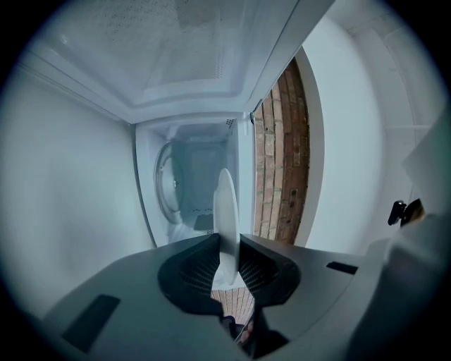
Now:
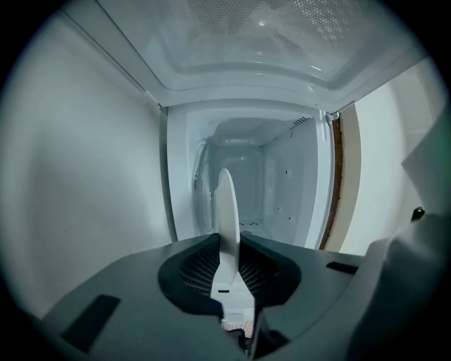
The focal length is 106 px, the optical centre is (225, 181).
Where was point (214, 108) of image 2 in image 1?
[162, 123]
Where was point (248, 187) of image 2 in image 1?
[214, 177]
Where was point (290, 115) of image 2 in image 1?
[217, 119]
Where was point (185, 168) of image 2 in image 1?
[147, 163]
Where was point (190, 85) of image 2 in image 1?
[142, 114]
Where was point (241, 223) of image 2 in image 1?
[210, 208]
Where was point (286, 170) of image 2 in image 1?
[234, 161]
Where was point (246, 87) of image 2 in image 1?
[174, 110]
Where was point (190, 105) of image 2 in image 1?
[147, 123]
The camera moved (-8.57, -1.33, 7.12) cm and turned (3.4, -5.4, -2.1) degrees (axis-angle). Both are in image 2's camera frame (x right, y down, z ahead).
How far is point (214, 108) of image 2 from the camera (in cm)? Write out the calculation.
Match in image 1: (162, 123)
Lens distortion: too large to triangulate
Estimated depth ~ 11.6 cm
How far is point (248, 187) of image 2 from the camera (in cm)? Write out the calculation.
Match in image 1: (214, 177)
Lens distortion: small
Corrected for the turn = (214, 177) rotated by (-3.4, 5.4, 2.1) degrees = (224, 183)
Disparity in x = 224 - 248 = -24 px
Pixels from centre = 224 - 225 = -1 px
Depth = (focal length * move right - pixels from centre * move ahead) / disparity = (106 * (-8.57) - (-1) * 7.12) / (-24) = (-908.42 - (-7.12)) / (-24) = -901.3 / (-24) = 37.6 cm
